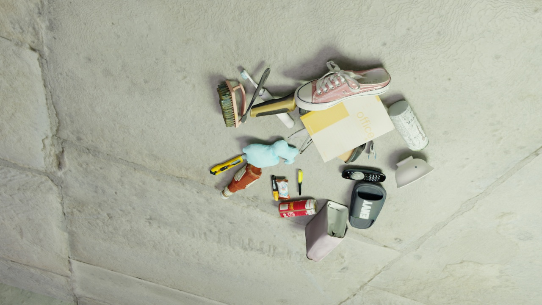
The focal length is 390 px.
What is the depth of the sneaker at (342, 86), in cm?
95.0
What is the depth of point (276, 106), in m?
1.011
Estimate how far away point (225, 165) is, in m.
1.292
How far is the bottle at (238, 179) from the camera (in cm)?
132.8
